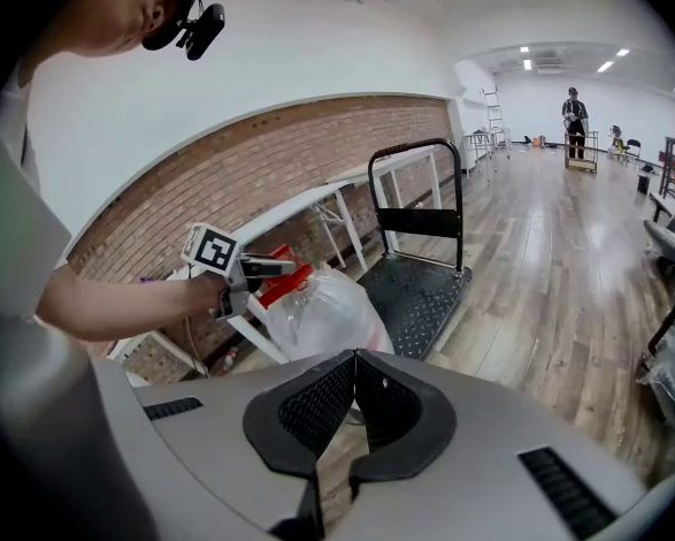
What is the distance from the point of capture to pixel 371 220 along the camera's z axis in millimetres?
1847

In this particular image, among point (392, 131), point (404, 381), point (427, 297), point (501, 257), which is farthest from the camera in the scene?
point (392, 131)

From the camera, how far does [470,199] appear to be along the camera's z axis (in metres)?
1.742

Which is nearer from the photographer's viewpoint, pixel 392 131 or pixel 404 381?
pixel 404 381

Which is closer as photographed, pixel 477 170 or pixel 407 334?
pixel 407 334

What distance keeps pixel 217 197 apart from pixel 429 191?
261.5 cm

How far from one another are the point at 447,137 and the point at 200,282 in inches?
146.64

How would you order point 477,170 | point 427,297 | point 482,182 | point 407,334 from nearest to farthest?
point 407,334 → point 427,297 → point 482,182 → point 477,170

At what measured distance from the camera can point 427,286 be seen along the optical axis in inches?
33.53

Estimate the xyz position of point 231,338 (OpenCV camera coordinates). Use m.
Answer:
(-0.937, 0.596, 1.371)

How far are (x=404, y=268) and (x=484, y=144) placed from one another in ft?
11.314

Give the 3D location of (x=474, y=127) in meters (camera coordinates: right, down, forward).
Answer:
(2.696, -2.935, 2.284)

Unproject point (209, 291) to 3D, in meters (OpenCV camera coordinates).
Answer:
(-0.218, 0.036, 0.264)

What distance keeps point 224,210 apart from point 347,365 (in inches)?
54.48

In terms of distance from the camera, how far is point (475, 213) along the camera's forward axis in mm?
1480

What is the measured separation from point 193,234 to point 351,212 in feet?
5.198

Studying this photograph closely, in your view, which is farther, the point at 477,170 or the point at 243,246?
the point at 477,170

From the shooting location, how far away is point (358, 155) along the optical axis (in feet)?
5.017

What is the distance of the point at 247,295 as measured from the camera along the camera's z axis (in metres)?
0.302

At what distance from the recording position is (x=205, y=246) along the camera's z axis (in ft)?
0.762

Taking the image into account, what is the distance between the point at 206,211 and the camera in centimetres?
104.1

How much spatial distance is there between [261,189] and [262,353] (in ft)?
4.048

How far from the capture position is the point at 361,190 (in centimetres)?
167.3
